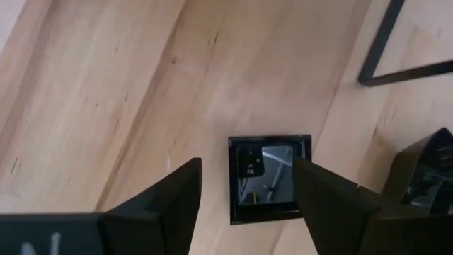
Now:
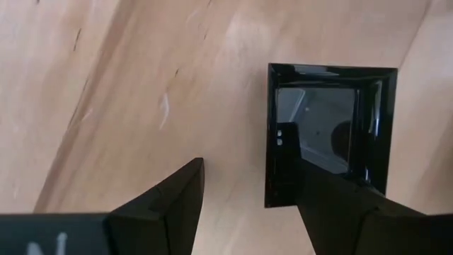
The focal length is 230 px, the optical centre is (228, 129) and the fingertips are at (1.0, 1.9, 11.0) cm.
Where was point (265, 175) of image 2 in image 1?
[229, 202]
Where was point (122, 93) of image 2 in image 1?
[142, 155]
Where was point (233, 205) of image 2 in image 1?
[212, 223]
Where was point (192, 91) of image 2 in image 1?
[184, 152]
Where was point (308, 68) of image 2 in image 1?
[253, 138]
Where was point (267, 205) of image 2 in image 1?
[232, 223]
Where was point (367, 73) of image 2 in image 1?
[294, 137]
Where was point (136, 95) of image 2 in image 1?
[150, 156]
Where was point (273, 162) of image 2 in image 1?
[233, 195]
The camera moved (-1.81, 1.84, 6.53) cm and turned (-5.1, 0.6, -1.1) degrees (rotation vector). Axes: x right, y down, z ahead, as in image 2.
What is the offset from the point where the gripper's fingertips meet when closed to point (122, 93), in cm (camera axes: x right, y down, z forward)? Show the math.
In image 1: (142, 155)
Lens distortion: small
Without the rotation = (142, 155) rotated by (5.1, -0.6, 1.1) degrees = (139, 133)
Shift in y = 133 - 93 = 40 px
Pixels from centre = 133 - 129 = 4 px
Depth = (focal length * move down - pixels from centre * move ahead) / shift = (230 * 1.84 - 4 * 6.53) / 40 = (423.2 - 26.12) / 40 = 397.08 / 40 = 9.9 cm
Right of the camera = (x - centre x) * depth / focal length = (122 - 228) * 9.9 / 230 = -4.6 cm
Down from the camera = (y - centre y) * depth / focal length = (93 - 129) * 9.9 / 230 = -1.5 cm
From the fingertips = (right, down, depth) - fingertips = (-4.6, -1.5, 9.9) - (1.0, 1.9, 11.0) = (-5.6, -3.4, -1.1) cm
Would the fingertips close on that exact spot? no
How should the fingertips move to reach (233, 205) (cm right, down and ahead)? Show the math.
In image 1: (212, 223)
Lens distortion: small
Without the rotation = (212, 223) rotated by (5.1, -0.6, 1.1) degrees = (209, 200)
Shift in x = 209 - 233 = -24 px
Pixels from centre = 209 - 228 = -19 px
Depth = (focal length * move right - pixels from centre * move ahead) / shift = (230 * (-1.81) - (-19) * 6.53) / (-24) = (-416.3 - (-124.07)) / (-24) = -292.23 / (-24) = 12.2 cm
Right of the camera = (x - centre x) * depth / focal length = (233 - 228) * 12.2 / 230 = 0.3 cm
Down from the camera = (y - centre y) * depth / focal length = (205 - 129) * 12.2 / 230 = 4.0 cm
From the fingertips = (right, down, depth) - fingertips = (0.3, 4.0, 12.2) - (1.0, 1.9, 11.0) = (-0.7, 2.1, 1.2) cm
Would the fingertips close on that exact spot? no
